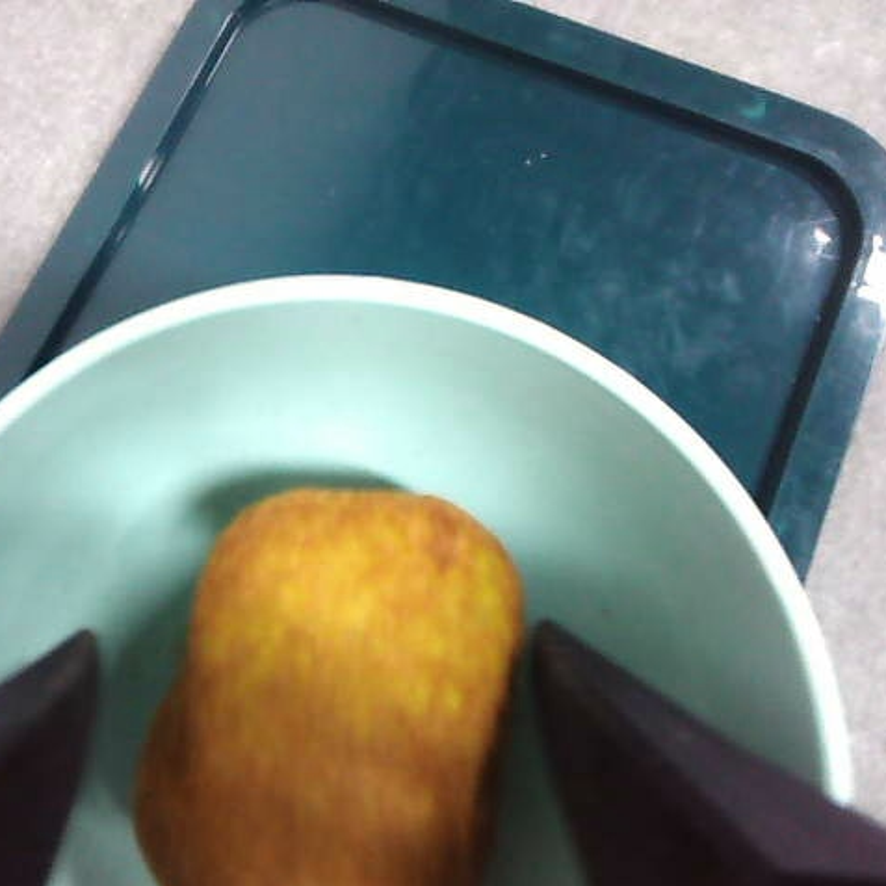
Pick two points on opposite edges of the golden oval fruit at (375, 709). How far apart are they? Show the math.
Real span ≈ 4.4 cm
Edge pixels: (181, 669), (496, 734)
Span in the image = √((496 - 181)² + (734 - 669)²) = 322 px
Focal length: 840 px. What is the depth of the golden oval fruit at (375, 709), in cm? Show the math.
Distance = focal length · real span / span in the image = 840 · 4.4 / 322 = 11.5 cm
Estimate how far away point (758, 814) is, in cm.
7.4
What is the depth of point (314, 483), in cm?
15.6
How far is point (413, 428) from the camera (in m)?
0.143
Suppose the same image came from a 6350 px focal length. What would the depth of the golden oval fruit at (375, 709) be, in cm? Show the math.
Distance = focal length · real span / span in the image = 6350 · 4.4 / 322 = 86.8 cm
